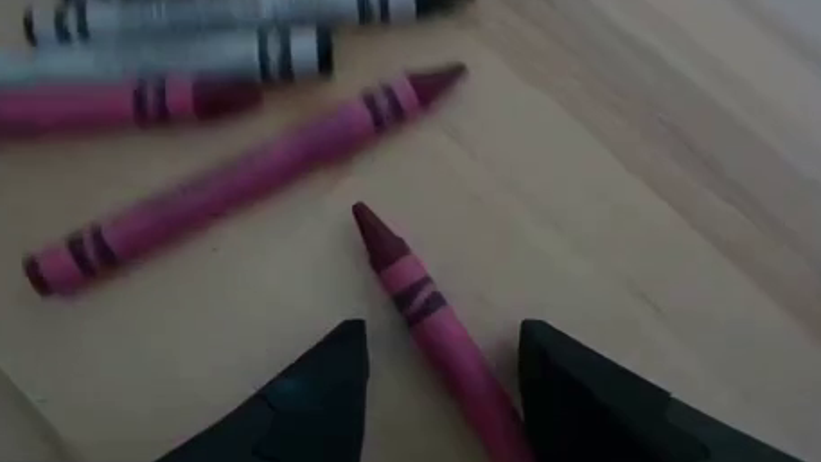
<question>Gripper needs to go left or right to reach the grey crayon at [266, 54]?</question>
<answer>left</answer>
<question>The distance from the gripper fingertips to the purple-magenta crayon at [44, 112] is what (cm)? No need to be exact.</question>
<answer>8cm</answer>
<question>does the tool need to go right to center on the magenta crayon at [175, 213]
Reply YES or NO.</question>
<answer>NO</answer>
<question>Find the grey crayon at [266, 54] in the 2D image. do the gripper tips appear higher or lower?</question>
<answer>lower</answer>
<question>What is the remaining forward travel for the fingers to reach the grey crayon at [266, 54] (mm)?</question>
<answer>15mm</answer>
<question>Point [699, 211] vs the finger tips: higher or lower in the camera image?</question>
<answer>higher</answer>
